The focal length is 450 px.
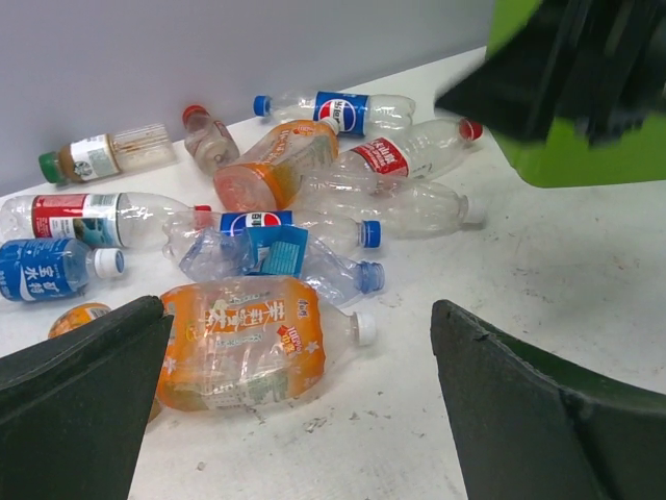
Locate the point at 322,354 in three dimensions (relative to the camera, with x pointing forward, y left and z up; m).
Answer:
(0.376, 0.010, -0.087)

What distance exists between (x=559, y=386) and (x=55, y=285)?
490mm

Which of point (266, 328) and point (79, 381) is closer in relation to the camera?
point (79, 381)

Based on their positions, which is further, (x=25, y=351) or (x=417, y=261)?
(x=417, y=261)

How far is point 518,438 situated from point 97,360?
0.295ft

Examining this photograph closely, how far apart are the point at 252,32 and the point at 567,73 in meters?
0.50

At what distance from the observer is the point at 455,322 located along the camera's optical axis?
0.410 feet

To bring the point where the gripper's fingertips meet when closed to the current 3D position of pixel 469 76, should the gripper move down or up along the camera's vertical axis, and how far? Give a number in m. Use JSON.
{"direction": "up", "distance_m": 0.125}

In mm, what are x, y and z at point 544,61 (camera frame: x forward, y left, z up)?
(247, -113, 101)

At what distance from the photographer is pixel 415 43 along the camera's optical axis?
78.7cm

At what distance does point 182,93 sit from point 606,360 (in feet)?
2.01

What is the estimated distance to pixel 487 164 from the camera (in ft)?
2.06

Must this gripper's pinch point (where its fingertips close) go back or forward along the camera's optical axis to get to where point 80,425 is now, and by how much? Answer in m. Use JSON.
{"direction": "back", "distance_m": 0.057}

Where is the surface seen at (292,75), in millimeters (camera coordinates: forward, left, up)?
(710, 64, 275)

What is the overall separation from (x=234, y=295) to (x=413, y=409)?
0.19m

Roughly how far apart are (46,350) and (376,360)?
14.31 inches

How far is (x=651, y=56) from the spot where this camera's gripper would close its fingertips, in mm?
227

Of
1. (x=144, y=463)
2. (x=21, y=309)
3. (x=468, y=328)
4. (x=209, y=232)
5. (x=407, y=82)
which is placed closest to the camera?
(x=468, y=328)

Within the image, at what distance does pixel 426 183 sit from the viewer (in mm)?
535

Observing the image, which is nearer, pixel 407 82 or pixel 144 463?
pixel 144 463

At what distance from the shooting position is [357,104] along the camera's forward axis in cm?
63.0

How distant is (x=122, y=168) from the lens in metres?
0.60

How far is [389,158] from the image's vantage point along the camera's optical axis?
0.56m

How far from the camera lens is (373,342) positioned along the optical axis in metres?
0.44

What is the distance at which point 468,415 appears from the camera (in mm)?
113

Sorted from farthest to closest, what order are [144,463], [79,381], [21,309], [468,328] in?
1. [21,309]
2. [144,463]
3. [468,328]
4. [79,381]

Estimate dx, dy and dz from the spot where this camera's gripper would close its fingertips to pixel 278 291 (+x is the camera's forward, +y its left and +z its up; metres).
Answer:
(0.245, 0.036, -0.017)
